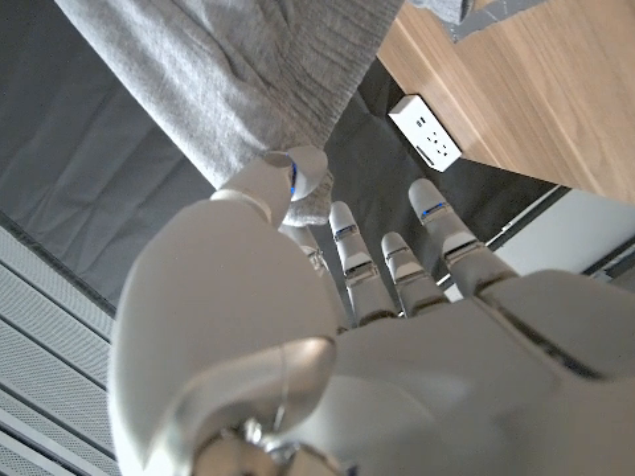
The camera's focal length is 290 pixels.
[request] How far from the camera would you say the spot at pixel (564,110) is in cm?
[reply] Depth: 30 centimeters.
[request] Is the spot at pixel (23,456) nearer to the point the photo was taken from than the spot at pixel (535,50)? (Y/N)
[reply] N
[request] In this image, which is closer: the spot at pixel (590,164) or the spot at pixel (144,115)?
[reply] The spot at pixel (590,164).
[request] At what distance from the camera does the spot at pixel (11,435) appear in cm?
[reply] I'd estimate 92 centimeters.
